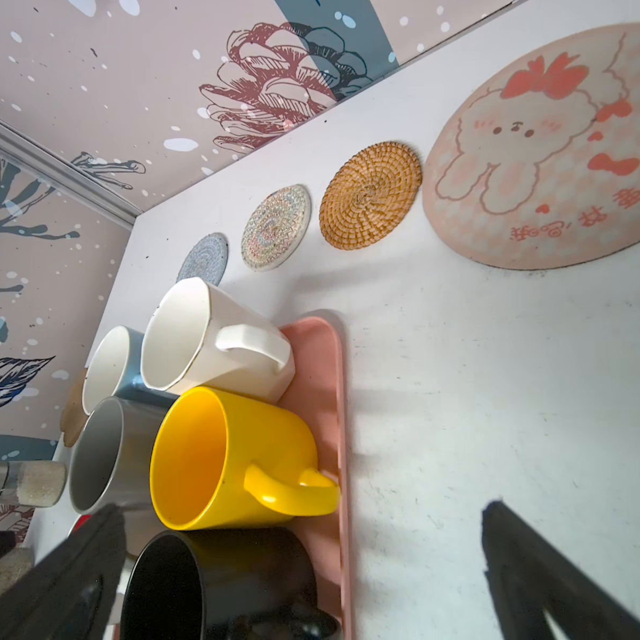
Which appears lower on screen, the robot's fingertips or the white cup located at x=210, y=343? The robot's fingertips are lower in the image.
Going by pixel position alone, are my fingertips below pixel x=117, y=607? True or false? False.
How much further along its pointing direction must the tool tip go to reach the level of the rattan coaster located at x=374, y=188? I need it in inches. The rattan coaster located at x=374, y=188: 11.5 in.
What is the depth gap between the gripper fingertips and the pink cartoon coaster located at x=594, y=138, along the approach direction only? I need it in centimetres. Estimated 19.1 cm.
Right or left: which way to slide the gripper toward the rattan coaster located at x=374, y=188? Should be right.
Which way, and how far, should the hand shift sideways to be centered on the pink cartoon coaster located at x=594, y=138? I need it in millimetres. My estimate is 191 mm right.
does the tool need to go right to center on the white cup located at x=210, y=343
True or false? False
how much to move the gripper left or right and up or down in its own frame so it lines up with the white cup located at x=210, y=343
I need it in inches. You'd move 2.3 in left and 1.4 in down.
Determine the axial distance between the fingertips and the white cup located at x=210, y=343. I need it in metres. 0.146 m from the fingertips.
